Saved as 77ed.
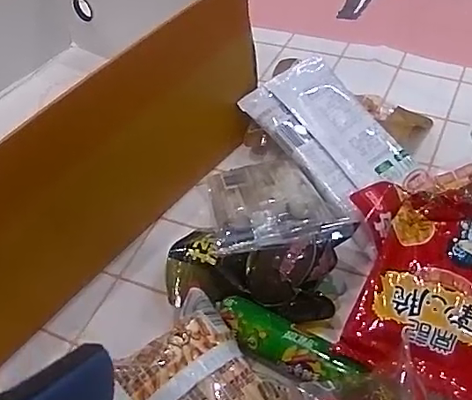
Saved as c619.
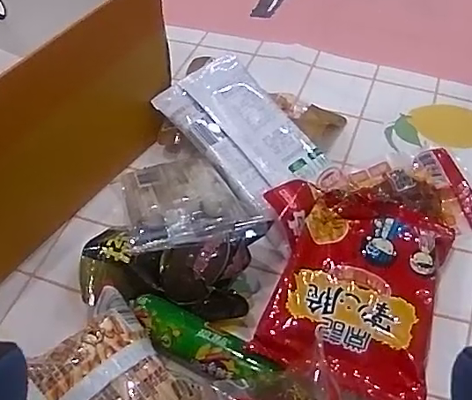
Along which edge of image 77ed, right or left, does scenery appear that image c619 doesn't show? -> left
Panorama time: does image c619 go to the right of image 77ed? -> yes
